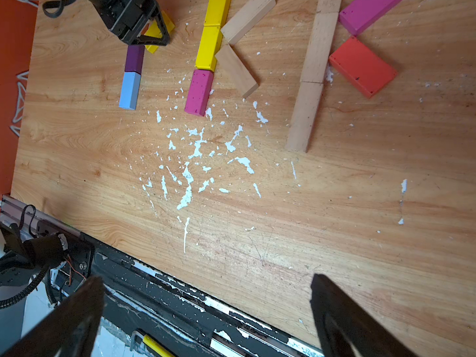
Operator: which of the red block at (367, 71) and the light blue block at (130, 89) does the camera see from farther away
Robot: Probably the light blue block.
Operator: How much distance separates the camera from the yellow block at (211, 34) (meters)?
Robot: That's 0.325 meters.
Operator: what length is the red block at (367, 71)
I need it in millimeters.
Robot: About 61 millimeters.
